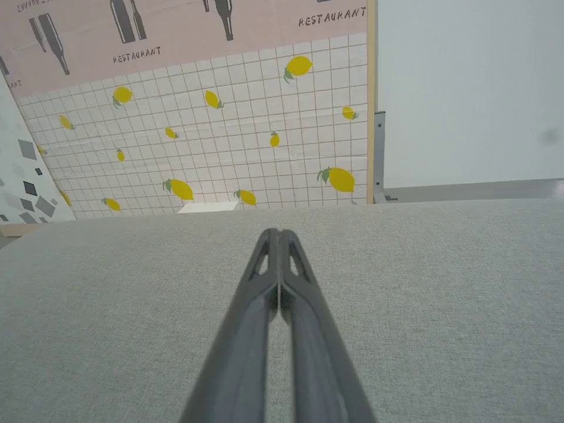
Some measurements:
The camera is separated from the spot at pixel (73, 208) by 1.196 m.
In this image, the depth of the spot at pixel (176, 393) is roughly 0.223 m.
The segment joining the spot at pixel (43, 389) and the spot at pixel (154, 301) has a length of 0.116 m.
From the camera's viewpoint, the farther of the spot at pixel (340, 202) and the spot at pixel (39, 365) is the spot at pixel (340, 202).
The camera is separated from the spot at pixel (365, 369) by 0.220 m.
The spot at pixel (154, 301) appears at a camera distance of 0.311 m.
From where the picture was taken, the spot at pixel (43, 389) is about 0.238 m away.
The spot at pixel (365, 369) and the spot at pixel (176, 393) sit about 0.148 m from each other.
